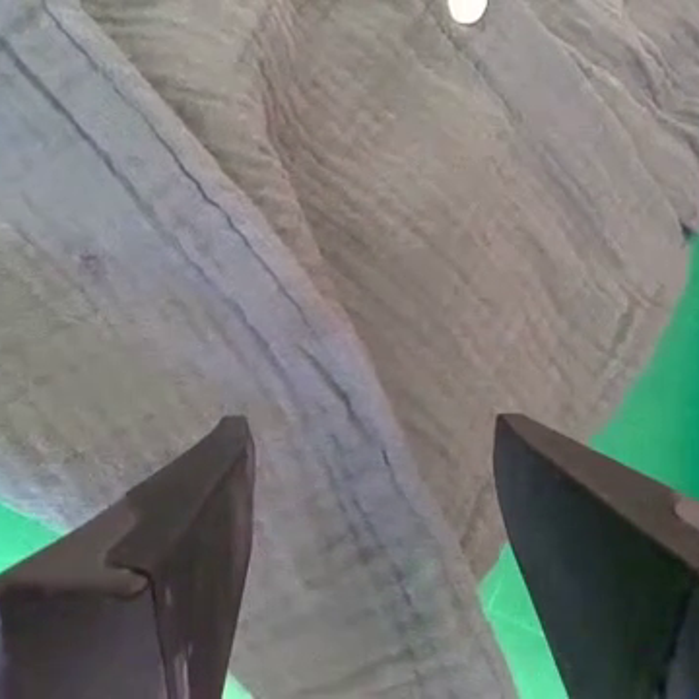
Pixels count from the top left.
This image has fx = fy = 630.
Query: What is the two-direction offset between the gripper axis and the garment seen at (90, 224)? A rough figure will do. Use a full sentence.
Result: The sideways and vertical offset from the gripper's axis to the garment seen at (90, 224) is 6 cm left and 4 cm up.
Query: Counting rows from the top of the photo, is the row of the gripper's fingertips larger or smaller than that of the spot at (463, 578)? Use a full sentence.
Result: The row number is smaller for the gripper's fingertips.
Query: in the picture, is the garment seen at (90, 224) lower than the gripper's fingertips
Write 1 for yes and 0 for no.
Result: 0.
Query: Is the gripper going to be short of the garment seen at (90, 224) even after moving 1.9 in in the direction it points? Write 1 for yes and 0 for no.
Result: 0
